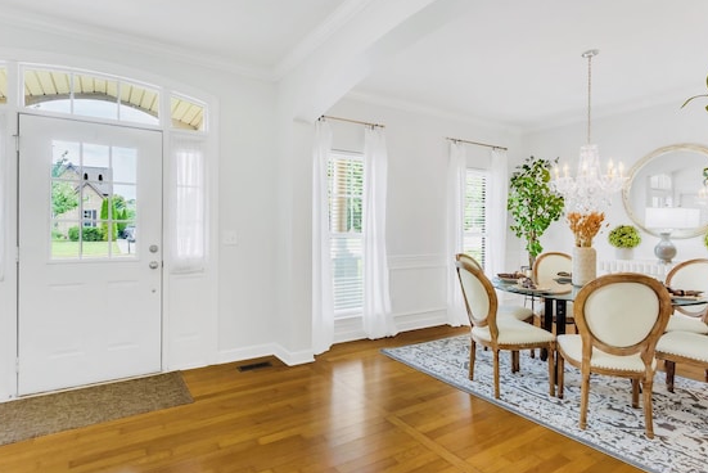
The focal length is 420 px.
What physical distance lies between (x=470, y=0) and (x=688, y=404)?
326cm

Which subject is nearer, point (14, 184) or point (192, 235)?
point (14, 184)

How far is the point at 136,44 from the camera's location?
348 centimetres

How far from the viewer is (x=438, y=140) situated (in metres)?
5.52

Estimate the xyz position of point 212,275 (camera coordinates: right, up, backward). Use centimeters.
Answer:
(-133, -36, -395)

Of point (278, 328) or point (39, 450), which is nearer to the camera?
point (39, 450)

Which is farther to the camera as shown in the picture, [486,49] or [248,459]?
[486,49]

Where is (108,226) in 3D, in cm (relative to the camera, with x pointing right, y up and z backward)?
(-206, 8, -353)

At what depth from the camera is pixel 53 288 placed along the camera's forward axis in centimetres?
332

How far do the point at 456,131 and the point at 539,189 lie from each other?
4.85 feet

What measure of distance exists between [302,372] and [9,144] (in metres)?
2.94

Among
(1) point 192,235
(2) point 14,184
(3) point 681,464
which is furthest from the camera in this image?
(1) point 192,235

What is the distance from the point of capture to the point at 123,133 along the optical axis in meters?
3.54

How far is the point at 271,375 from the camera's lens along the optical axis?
373cm

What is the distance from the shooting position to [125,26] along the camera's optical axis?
129 inches

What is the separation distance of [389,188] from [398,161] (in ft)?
1.21

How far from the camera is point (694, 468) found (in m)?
2.37

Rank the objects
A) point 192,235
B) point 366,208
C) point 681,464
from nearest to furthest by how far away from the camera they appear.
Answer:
point 681,464, point 192,235, point 366,208

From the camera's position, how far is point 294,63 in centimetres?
379

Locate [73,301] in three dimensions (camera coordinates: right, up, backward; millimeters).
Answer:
(-2251, -518, -3390)

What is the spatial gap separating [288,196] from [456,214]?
8.40 feet

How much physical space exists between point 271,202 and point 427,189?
2148 millimetres

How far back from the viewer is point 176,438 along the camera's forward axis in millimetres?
2691
